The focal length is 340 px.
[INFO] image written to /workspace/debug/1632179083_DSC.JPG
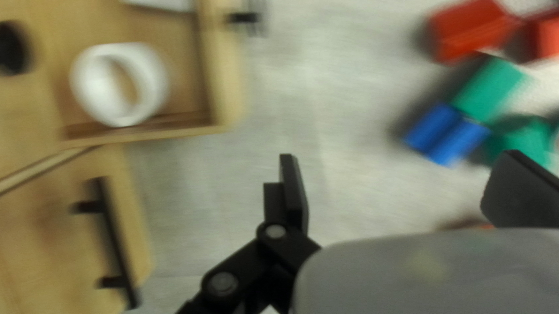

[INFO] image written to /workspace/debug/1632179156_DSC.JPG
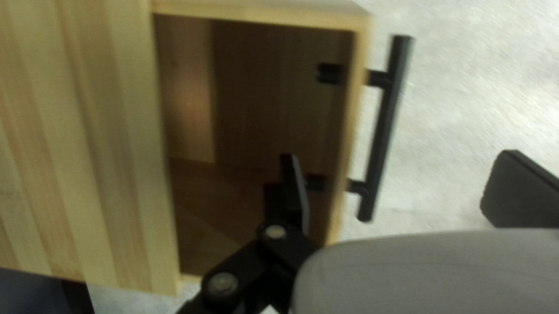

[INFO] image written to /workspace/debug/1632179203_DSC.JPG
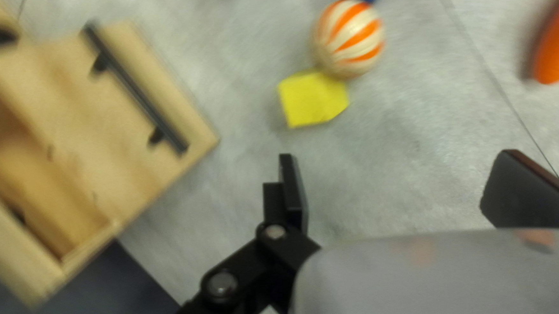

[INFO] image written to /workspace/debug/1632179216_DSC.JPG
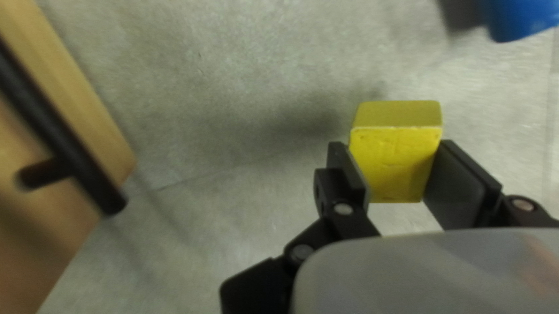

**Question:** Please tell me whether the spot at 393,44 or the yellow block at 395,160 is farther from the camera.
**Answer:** The spot at 393,44.

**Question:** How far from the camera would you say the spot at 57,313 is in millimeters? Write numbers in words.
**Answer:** Three hundred twenty millimetres.

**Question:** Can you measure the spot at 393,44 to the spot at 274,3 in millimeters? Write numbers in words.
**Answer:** Sixty-two millimetres.

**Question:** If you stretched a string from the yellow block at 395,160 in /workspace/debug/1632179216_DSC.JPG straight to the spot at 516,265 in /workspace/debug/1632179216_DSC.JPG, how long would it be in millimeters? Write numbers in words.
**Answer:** Seventy-five millimetres.

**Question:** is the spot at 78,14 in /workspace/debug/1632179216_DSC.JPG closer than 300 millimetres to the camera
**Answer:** Yes.

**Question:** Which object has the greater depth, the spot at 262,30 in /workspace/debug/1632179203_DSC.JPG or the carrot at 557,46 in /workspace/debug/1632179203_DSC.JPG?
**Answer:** The spot at 262,30 in /workspace/debug/1632179203_DSC.JPG.

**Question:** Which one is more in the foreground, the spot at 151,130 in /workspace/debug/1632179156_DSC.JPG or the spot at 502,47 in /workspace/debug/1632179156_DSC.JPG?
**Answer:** The spot at 151,130 in /workspace/debug/1632179156_DSC.JPG.

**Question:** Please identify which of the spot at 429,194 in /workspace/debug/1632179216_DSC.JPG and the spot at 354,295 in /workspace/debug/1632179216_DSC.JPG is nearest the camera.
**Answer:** The spot at 354,295 in /workspace/debug/1632179216_DSC.JPG.

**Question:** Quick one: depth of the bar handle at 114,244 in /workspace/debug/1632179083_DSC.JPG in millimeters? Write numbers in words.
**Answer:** Two hundred eighty millimetres.

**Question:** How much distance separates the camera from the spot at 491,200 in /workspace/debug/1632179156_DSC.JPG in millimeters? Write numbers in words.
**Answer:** One hundred fifty-three millimetres.

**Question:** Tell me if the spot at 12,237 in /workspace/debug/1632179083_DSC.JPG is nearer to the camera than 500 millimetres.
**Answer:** Yes.

